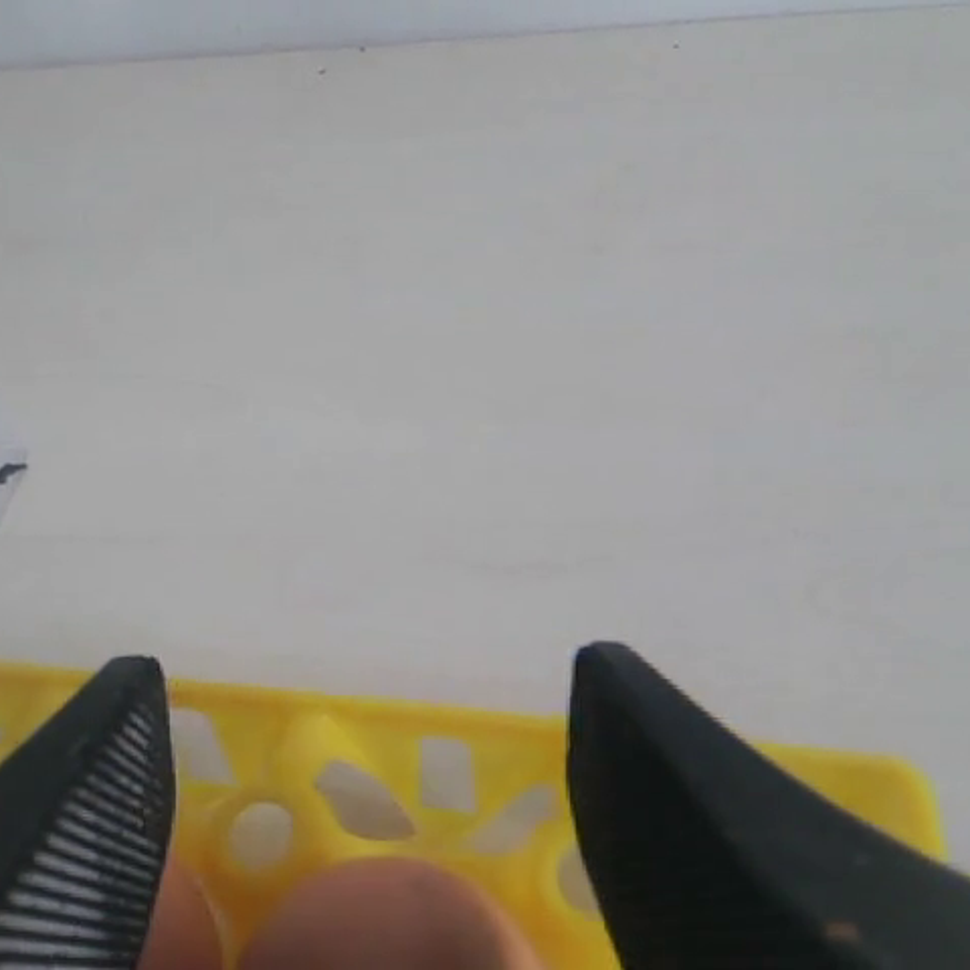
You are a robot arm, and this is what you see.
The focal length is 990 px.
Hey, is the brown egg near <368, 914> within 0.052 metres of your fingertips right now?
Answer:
Yep.
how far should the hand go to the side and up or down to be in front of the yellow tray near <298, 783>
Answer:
0.010 metres to the left; 0.035 metres down.
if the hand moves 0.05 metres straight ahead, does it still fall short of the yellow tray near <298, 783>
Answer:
Nope.
